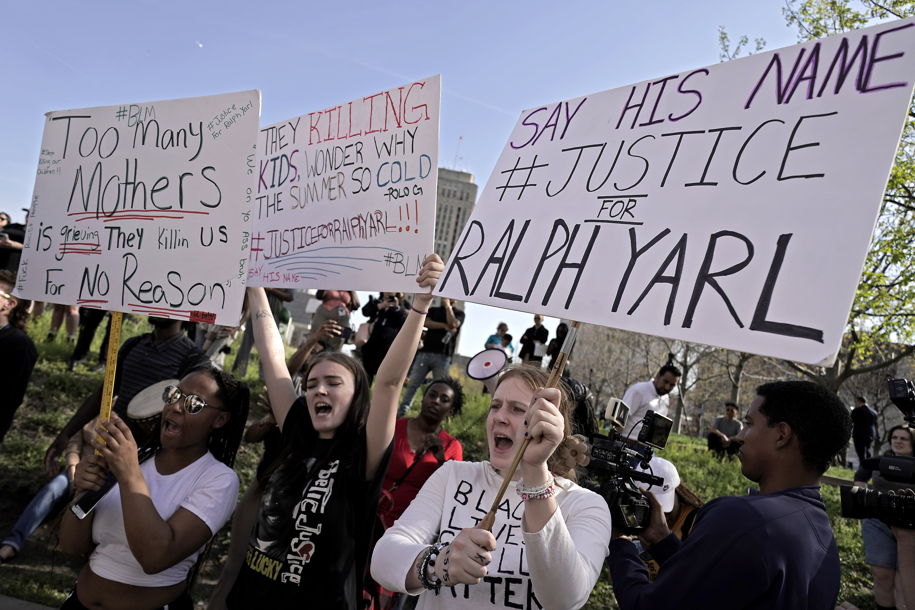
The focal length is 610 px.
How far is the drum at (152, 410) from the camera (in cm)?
297.3
